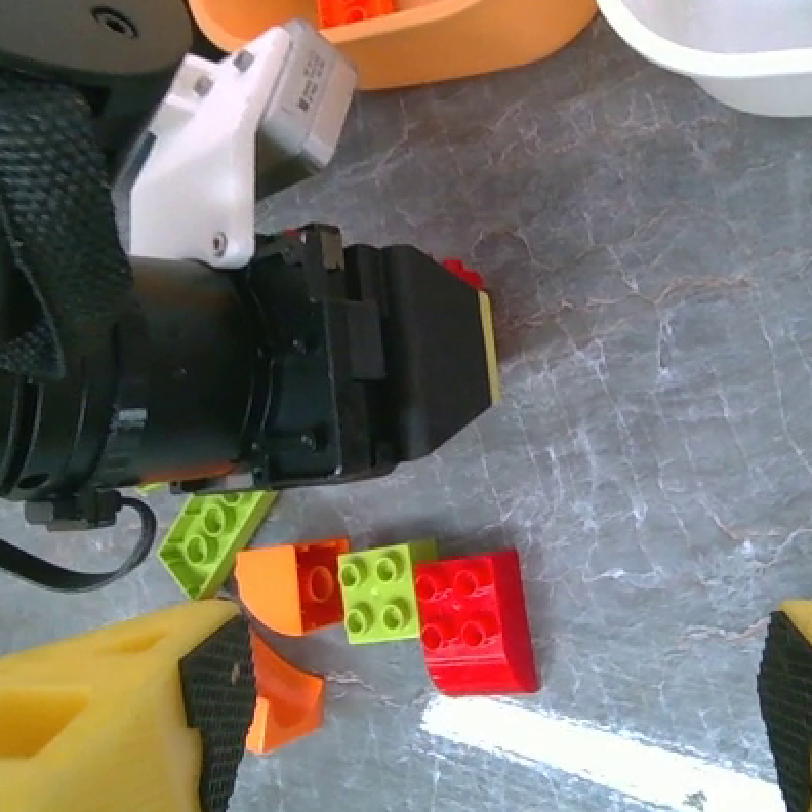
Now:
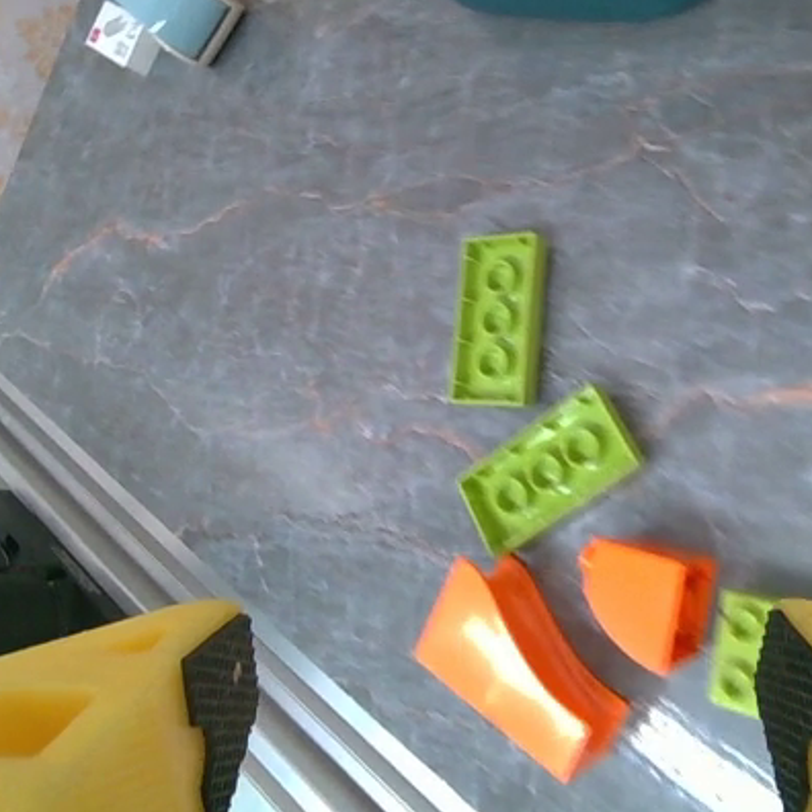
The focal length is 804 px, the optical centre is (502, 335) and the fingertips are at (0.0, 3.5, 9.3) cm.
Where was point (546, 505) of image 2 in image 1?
[222, 545]
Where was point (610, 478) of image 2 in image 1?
[260, 507]
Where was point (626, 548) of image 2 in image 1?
[257, 552]
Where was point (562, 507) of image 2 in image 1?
[231, 542]
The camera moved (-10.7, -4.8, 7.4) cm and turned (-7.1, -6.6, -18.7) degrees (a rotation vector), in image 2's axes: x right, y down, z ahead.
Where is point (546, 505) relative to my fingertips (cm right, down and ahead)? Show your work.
Same point in image 1: (222, 545)
Lens distortion: small
Without the rotation = (222, 545) rotated by (7.1, 6.6, 18.7) degrees = (291, 357)
Disparity in x = 291 - 546 = -255 px
Pixels from centre = 291 - 502 = -211 px
Depth = (focal length × move right - pixels from centre × move ahead) / disparity = (804 × (-10.7) - (-211) × 7.4) / (-255) = (-8602.8 - (-1561.4)) / (-255) = -7041.4 / (-255) = 27.6 cm
Right of the camera = (x - centre x) × depth / focal length = (546 - 502) × 27.6 / 804 = 1.5 cm
Down from the camera = (y - centre y) × depth / focal length = (505 - 335) × 27.6 / 804 = 5.8 cm
From the fingertips = (right, down, depth) - fingertips = (1.5, 5.8, 27.6) - (0.0, 3.5, 9.3) = (1.5, 2.3, 18.3) cm
Between the fingers? no
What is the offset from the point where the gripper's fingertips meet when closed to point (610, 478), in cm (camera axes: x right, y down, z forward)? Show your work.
Same point in image 1: (260, 507)
Lens distortion: small
Without the rotation = (260, 507) rotated by (7.1, 6.6, 18.7) degrees = (335, 335)
Disparity in x = 335 - 610 = -275 px
Pixels from centre = 335 - 502 = -167 px
Depth = (focal length × move right - pixels from centre × move ahead) / disparity = (804 × (-10.7) - (-167) × 7.4) / (-275) = (-8602.8 - (-1235.8)) / (-275) = -7367 / (-275) = 26.8 cm
Right of the camera = (x - centre x) × depth / focal length = (610 - 502) × 26.8 / 804 = 3.6 cm
Down from the camera = (y - centre y) × depth / focal length = (478 - 335) × 26.8 / 804 = 4.8 cm
From the fingertips = (right, down, depth) - fingertips = (3.6, 4.8, 26.8) - (0.0, 3.5, 9.3) = (3.6, 1.3, 17.5) cm
Between the fingers? no
